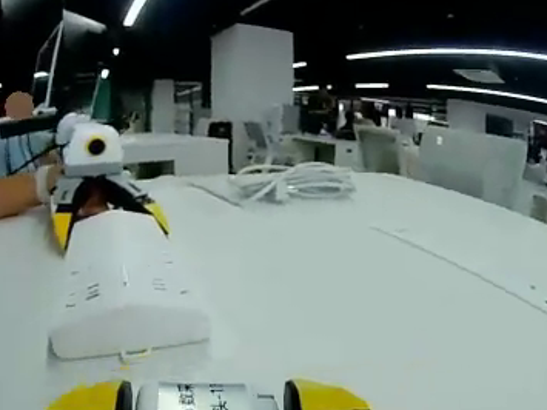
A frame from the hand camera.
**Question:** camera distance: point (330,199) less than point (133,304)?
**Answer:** nope

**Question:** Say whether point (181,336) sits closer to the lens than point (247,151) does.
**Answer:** yep

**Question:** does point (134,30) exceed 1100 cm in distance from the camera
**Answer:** nope

